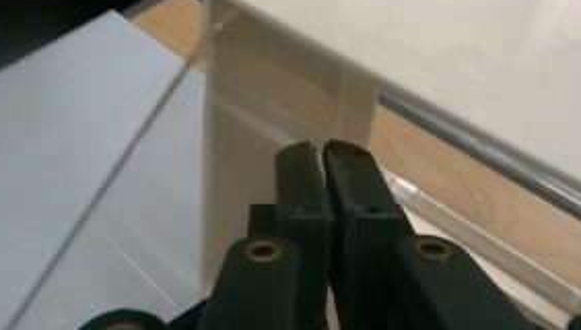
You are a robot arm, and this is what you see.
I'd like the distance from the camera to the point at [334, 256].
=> 3.3 inches
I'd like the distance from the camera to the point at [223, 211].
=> 6.1 inches
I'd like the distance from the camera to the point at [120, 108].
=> 16.9 inches
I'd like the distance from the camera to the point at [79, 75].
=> 18.0 inches
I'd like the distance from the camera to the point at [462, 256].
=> 2.8 inches
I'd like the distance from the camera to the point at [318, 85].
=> 6.4 inches
